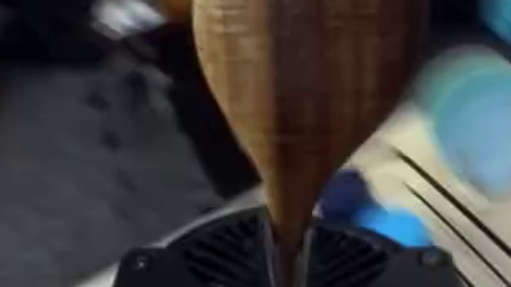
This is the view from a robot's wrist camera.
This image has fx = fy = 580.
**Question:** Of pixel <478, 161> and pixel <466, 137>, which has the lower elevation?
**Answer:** pixel <478, 161>

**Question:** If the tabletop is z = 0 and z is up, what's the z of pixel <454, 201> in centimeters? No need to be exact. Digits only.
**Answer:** 0

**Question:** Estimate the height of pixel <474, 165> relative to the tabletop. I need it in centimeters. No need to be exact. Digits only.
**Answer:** 4

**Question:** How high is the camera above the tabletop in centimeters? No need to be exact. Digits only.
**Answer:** 49

